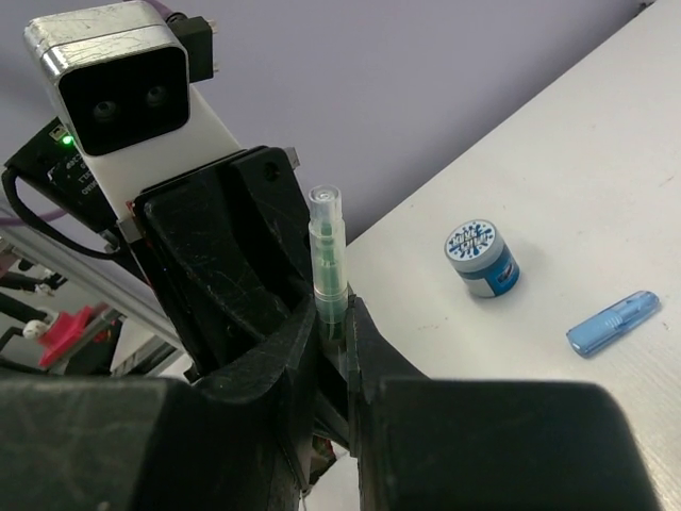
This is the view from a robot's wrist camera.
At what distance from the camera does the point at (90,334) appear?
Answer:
Roughly 119.0 cm.
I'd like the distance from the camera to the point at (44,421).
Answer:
Around 3.2 cm.
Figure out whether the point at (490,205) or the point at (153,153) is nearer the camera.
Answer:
Going with the point at (153,153).
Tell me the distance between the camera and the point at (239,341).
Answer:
Close to 16.7 cm.
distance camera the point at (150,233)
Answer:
The point at (150,233) sits about 15.1 cm away.
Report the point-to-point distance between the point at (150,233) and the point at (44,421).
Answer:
Best guess: 13.1 cm.
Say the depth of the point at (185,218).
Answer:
About 14.9 cm from the camera.
